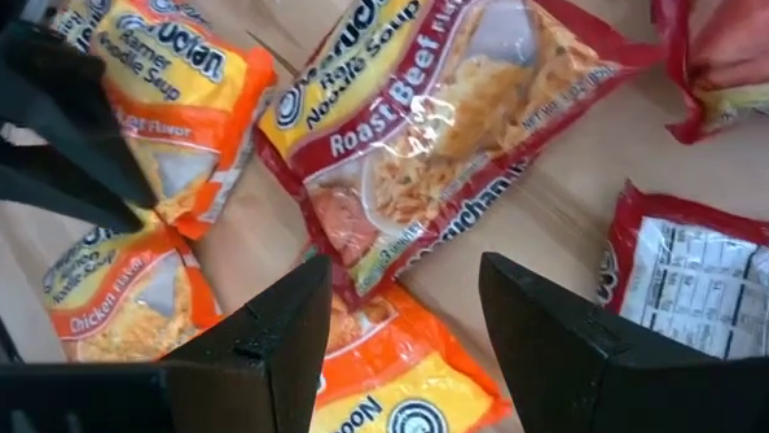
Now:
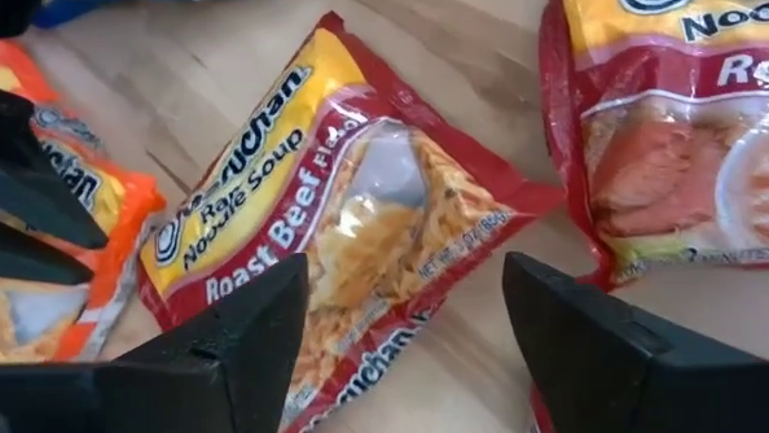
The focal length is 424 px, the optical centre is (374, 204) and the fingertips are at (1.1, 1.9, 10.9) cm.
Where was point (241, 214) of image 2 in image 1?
[361, 78]
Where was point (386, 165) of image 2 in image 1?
[500, 28]
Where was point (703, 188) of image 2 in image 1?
out of view
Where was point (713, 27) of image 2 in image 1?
out of view
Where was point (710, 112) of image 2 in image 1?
out of view
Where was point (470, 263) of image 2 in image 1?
[571, 116]
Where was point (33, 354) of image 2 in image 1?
[176, 206]
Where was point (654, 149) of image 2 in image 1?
[764, 7]
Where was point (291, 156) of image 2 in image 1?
[409, 24]
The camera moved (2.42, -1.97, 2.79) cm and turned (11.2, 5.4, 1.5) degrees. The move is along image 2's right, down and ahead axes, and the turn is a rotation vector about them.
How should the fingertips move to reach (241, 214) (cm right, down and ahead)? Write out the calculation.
In image 1: (361, 78)
Lens distortion: small
Corrected for the turn = (361, 78) rotated by (-11.2, -5.4, -1.5) degrees = (320, 165)
Disparity in x = 320 − 241 = 79 px
Pixels from centre = 320 − 374 = -54 px
Depth = (focal length × move right − pixels from centre × move ahead) ÷ disparity = (424 × 2.42 − (-54) × 2.79) ÷ 79 = (1026.08 − (-150.66)) ÷ 79 = 1176.74 ÷ 79 = 14.9 cm
Right of the camera = (x − centre x) × depth ÷ focal length = (241 − 374) × 14.9 ÷ 424 = -4.7 cm
Down from the camera = (y − centre y) × depth ÷ focal length = (214 − 204) × 14.9 ÷ 424 = 0.4 cm
From the fingertips = (right, down, depth) − fingertips = (-4.7, 0.4, 14.9) − (1.1, 1.9, 10.9) = (-5.8, -1.5, 4.0) cm
Between the fingers? no
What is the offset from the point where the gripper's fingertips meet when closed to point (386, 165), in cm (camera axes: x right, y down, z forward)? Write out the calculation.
In image 1: (500, 28)
Lens distortion: small
Corrected for the turn = (500, 28) rotated by (-11.2, -5.4, -1.5) degrees = (448, 119)
Disparity in x = 448 − 386 = 62 px
Pixels from centre = 448 − 374 = 74 px
Depth = (focal length × move right − pixels from centre × move ahead) ÷ disparity = (424 × 2.42 − 74 × 2.79) ÷ 62 = (1026.08 − 206.46) ÷ 62 = 819.62 ÷ 62 = 13.2 cm
Right of the camera = (x − centre x) × depth ÷ focal length = (386 − 374) × 13.2 ÷ 424 = 0.4 cm
Down from the camera = (y − centre y) × depth ÷ focal length = (165 − 204) × 13.2 ÷ 424 = -1.2 cm
From the fingertips = (right, down, depth) − fingertips = (0.4, -1.2, 13.2) − (1.1, 1.9, 10.9) = (-0.7, -3.1, 2.3) cm
Between the fingers? no
